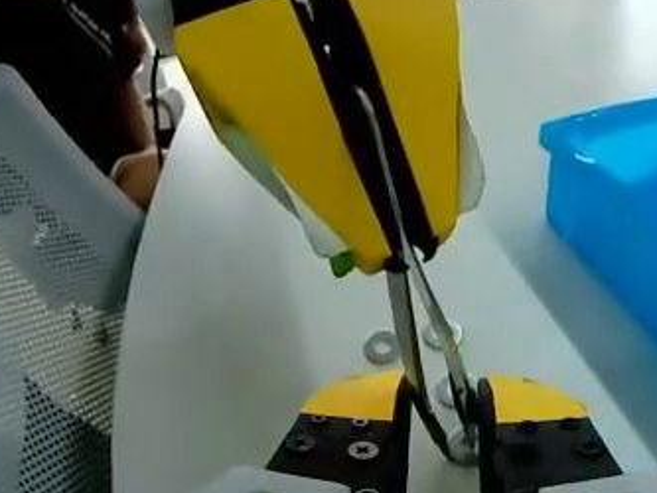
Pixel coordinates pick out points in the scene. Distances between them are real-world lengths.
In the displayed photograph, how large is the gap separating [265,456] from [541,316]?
4.83 inches

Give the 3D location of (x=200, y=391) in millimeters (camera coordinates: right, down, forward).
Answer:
(-58, 62, 169)

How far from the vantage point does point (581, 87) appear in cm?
29.3

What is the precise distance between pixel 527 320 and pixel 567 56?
1.141ft

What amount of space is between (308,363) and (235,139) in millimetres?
120

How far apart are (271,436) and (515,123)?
257mm

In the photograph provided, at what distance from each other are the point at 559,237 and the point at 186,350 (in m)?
0.188

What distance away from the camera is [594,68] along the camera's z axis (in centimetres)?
32.0

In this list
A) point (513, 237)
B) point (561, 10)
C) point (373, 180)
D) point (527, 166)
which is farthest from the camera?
point (561, 10)

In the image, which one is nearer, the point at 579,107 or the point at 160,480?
the point at 160,480

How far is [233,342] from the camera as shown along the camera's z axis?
0.607 feet

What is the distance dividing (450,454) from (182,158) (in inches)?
11.99

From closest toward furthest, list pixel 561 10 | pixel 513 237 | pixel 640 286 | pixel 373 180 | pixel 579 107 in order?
1. pixel 373 180
2. pixel 640 286
3. pixel 513 237
4. pixel 579 107
5. pixel 561 10

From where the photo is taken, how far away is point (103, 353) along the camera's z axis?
0.211 m

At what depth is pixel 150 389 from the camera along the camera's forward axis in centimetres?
17.4

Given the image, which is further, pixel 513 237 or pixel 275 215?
pixel 275 215

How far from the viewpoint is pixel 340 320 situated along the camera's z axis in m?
0.181

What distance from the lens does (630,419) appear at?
11.0 cm

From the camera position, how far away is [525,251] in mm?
181

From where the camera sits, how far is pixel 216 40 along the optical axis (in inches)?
2.49

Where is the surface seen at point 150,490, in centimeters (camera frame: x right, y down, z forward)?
(-7.8, 9.7, 13.7)

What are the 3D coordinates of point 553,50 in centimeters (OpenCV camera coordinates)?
(23.8, -21.5, 37.1)

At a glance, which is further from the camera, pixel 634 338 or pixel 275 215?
pixel 275 215
